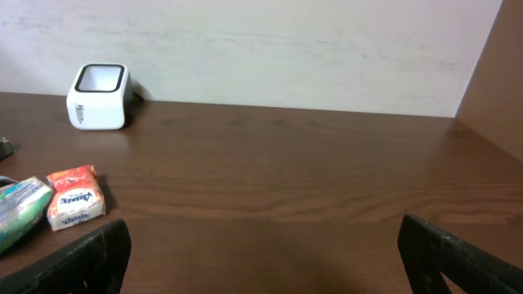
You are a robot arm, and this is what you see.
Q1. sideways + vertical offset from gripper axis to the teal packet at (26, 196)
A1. left by 230 millimeters / down by 82 millimeters

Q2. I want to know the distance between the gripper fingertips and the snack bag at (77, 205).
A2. 269 millimeters

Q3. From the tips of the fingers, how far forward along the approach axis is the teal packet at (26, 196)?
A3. 141 millimeters

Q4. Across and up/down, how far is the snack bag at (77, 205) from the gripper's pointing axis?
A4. left by 194 millimeters / down by 102 millimeters

